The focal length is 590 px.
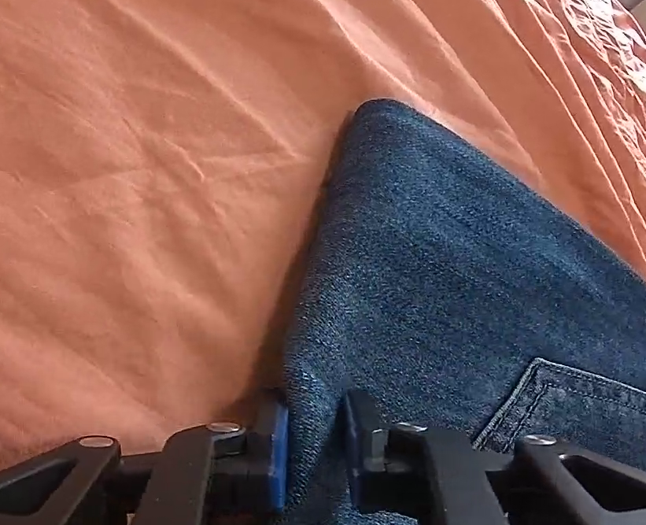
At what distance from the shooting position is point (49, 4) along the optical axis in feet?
0.518

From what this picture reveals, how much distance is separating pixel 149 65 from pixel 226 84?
0.093ft

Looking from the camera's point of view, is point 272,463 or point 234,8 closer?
point 272,463

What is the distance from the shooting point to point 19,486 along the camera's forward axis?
0.256 feet

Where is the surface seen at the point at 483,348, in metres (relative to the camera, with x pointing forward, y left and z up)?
(0.183, -0.051, -0.027)

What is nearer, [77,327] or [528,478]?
[528,478]

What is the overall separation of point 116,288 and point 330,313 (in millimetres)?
58

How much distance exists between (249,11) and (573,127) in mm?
253

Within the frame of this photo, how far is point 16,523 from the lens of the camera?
0.213ft

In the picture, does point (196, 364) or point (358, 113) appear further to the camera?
point (358, 113)

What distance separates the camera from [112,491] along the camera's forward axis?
87mm

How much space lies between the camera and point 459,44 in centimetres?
32.7

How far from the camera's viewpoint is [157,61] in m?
0.177

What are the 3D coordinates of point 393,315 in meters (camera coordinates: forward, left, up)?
(0.171, -0.021, -0.015)

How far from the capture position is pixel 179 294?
151 mm

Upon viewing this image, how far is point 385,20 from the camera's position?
0.921 feet

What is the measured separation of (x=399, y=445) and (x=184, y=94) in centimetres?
12.8
